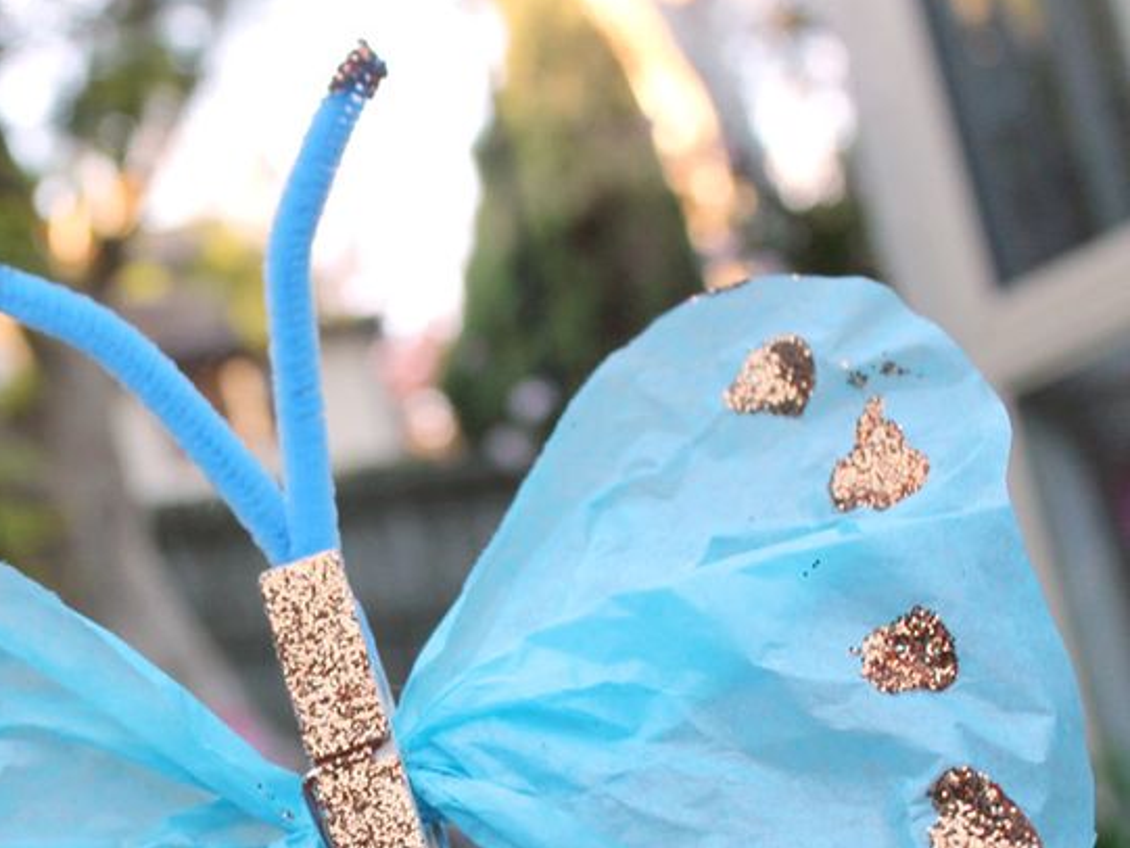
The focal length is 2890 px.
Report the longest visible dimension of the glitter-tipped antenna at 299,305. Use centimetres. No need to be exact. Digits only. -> 6
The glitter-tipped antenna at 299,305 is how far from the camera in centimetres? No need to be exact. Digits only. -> 33
